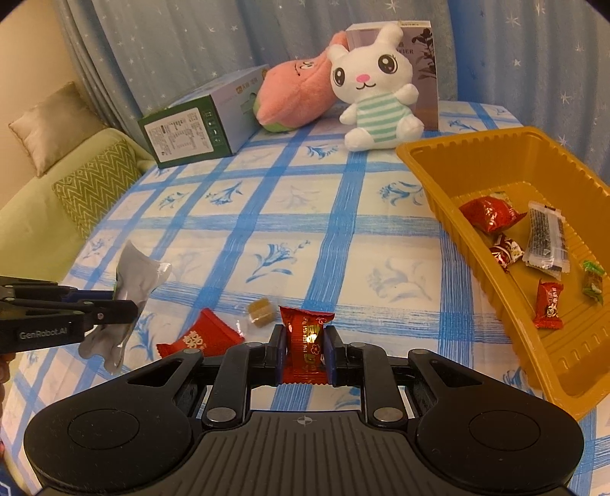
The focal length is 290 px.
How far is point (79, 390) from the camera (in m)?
0.229
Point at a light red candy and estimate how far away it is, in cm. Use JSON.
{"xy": [306, 345], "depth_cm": 13.6}
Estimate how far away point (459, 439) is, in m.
0.044
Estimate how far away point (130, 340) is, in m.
0.263
